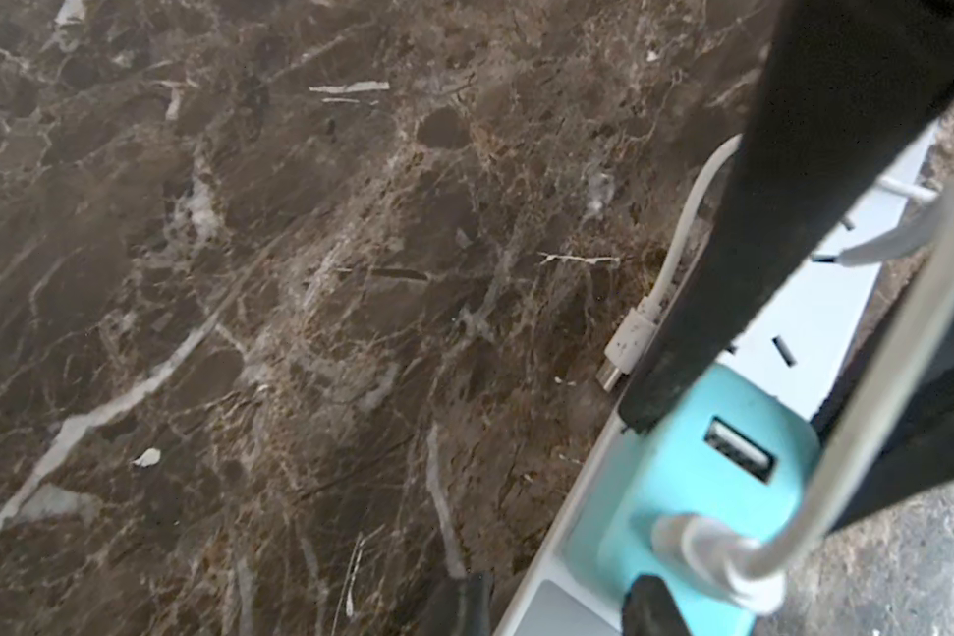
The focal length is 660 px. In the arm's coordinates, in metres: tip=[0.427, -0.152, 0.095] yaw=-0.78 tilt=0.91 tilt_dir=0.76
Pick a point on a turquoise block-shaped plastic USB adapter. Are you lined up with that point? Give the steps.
Turquoise block-shaped plastic USB adapter: pixel (727, 458)
Where the gripper would land, going straight down: (540, 592)
Offset right in the image ~ 0.030 m
Offset up in the image ~ 0.021 m
Image right, in the arm's axes = (cos(yaw), sin(yaw)) = (cos(-0.78), sin(-0.78)) = (0.711, -0.703)
Image up, in the arm's axes = (-sin(yaw), cos(yaw)) = (0.703, 0.711)
Move = offset right * image right + offset up * image up = 0.030 * (0.711, -0.703) + 0.021 * (0.703, 0.711) = (0.036, -0.006) m
Goal = tip + move = (0.427, -0.152) + (0.036, -0.006) = (0.463, -0.158) m
Distance to move = sqrt(0.036**2 + (-0.006)**2) = 0.036 m
Lined up (within 0.02 m)? 0.036 >= 0.02, so no
